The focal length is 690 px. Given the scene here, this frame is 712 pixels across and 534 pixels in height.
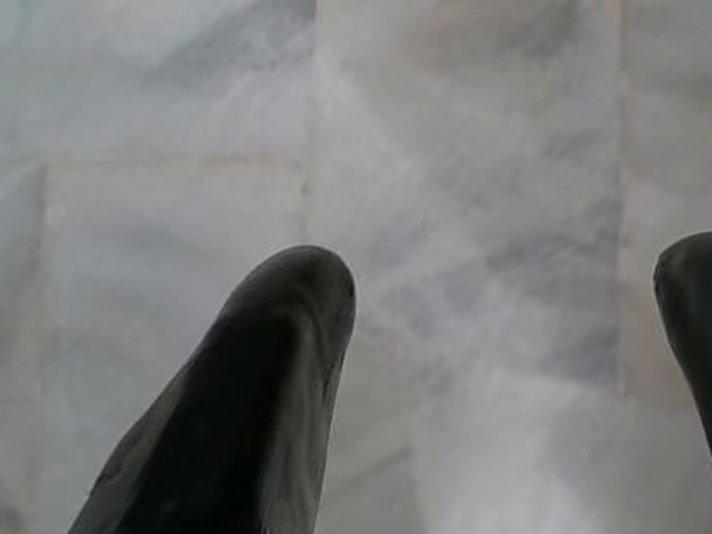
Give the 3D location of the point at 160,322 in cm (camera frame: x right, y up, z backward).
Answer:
(-19.5, -5.6, -70.9)

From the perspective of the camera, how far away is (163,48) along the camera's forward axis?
2.462ft

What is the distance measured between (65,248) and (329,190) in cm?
28.2

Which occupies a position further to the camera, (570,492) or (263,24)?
(263,24)

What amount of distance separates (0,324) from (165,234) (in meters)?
0.194

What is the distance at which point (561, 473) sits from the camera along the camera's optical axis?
2.078ft

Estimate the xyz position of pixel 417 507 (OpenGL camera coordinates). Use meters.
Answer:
(0.060, -0.231, -0.646)

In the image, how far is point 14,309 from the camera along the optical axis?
0.735 metres

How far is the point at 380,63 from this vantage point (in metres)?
0.714

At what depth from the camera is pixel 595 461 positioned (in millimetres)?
632

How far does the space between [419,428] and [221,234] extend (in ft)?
0.914

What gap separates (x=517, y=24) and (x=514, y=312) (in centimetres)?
30.1

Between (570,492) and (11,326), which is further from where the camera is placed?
(11,326)

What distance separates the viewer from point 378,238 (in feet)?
2.264

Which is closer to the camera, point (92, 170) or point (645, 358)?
point (645, 358)

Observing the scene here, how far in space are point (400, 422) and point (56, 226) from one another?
0.412 metres

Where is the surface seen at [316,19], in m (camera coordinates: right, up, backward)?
(-0.040, 0.260, -0.729)

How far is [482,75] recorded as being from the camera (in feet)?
2.297

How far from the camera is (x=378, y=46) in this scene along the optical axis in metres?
0.717

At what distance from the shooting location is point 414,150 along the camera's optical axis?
69.8cm

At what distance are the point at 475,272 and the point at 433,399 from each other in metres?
0.132
